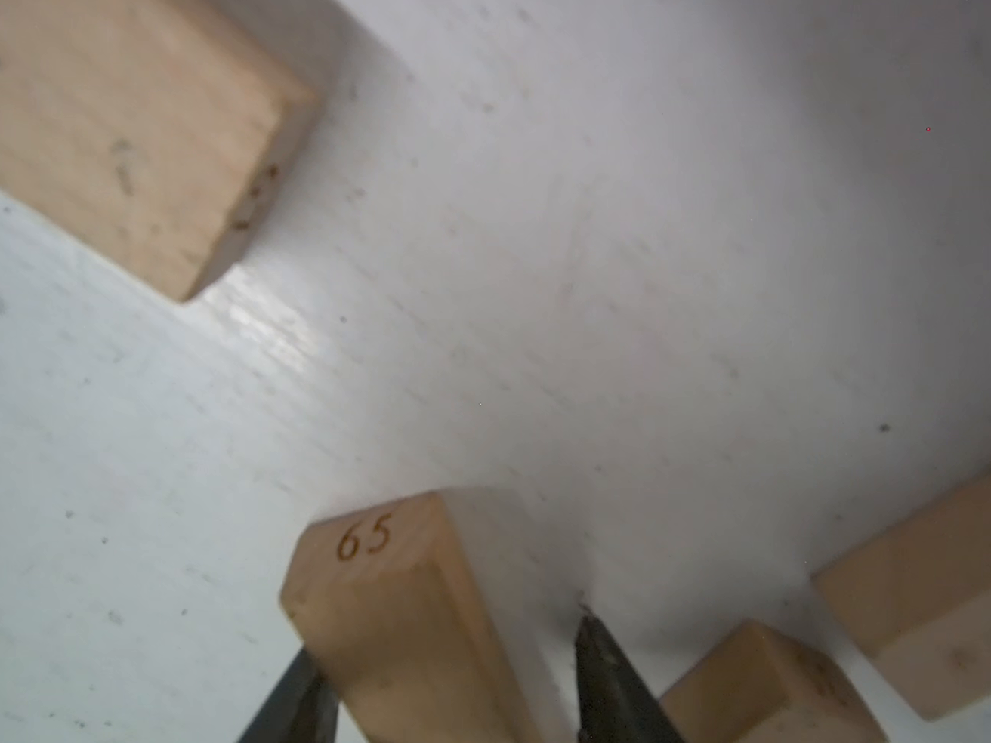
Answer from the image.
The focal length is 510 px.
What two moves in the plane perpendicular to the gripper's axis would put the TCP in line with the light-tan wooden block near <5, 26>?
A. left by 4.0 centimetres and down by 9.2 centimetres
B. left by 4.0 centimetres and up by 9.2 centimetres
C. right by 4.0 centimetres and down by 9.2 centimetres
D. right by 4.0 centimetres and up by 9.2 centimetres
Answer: B. left by 4.0 centimetres and up by 9.2 centimetres
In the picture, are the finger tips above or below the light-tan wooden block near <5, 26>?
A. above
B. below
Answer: B. below
